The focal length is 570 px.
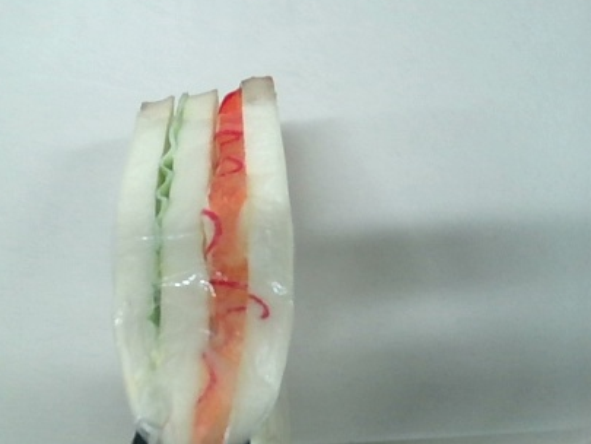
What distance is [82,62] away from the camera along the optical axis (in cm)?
25.0

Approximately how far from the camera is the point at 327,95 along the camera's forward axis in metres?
0.257

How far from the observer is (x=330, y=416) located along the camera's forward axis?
11.04 inches

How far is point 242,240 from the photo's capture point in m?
0.144

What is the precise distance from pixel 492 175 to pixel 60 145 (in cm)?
19.8

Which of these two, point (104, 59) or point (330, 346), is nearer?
point (104, 59)

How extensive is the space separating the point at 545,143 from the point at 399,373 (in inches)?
4.91

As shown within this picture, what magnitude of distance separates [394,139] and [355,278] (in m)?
0.066

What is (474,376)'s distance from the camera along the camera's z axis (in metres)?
0.280

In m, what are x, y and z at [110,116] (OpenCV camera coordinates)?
(-0.085, -0.048, 0.254)

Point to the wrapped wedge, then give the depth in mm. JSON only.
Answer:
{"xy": [206, 281], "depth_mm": 138}

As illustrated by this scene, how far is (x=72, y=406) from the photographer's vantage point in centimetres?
27.5

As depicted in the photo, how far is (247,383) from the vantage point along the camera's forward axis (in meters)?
0.128

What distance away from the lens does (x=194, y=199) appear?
0.499ft

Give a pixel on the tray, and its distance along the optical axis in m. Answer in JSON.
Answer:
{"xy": [472, 177], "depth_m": 0.265}

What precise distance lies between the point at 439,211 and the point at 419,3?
0.299 ft

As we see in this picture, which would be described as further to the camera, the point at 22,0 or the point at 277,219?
the point at 22,0

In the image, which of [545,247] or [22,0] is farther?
[545,247]

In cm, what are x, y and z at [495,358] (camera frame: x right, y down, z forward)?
(9.5, 6.6, 27.9)
